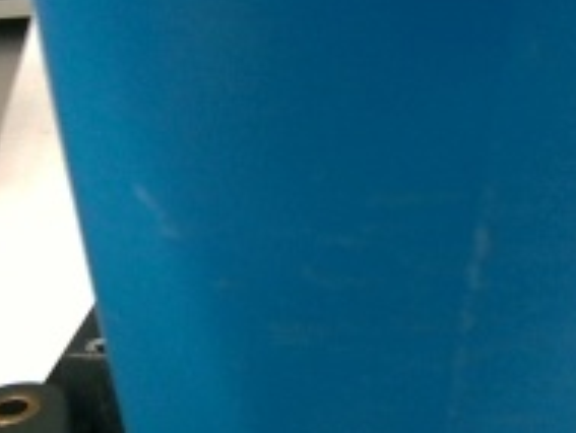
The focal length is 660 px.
Pixel x=214, y=147 — depth?
A. 2 cm
B. 1 cm
C. 8 cm
D. 4 cm
=> D
How far is pixel x=28, y=425 to pixel x=178, y=291?
A. 4 cm
B. 2 cm
=> A
I'm wondering how far pixel x=22, y=407 is from pixel x=394, y=108.
A. 3 cm
B. 6 cm
=> B
What's the range from the camera to pixel x=178, y=291?
A. 8 cm
B. 5 cm
=> B
Which has the larger distance to the camera, pixel x=22, y=407 or pixel x=394, y=108?
A. pixel x=22, y=407
B. pixel x=394, y=108
=> A
Could you figure out which of pixel x=28, y=425 and pixel x=38, y=272 is farther away?
A. pixel x=28, y=425
B. pixel x=38, y=272
=> B
Find the distance between pixel x=114, y=361 and the camera.
A. 12 cm
B. 8 cm
C. 4 cm
D. 6 cm
=> D
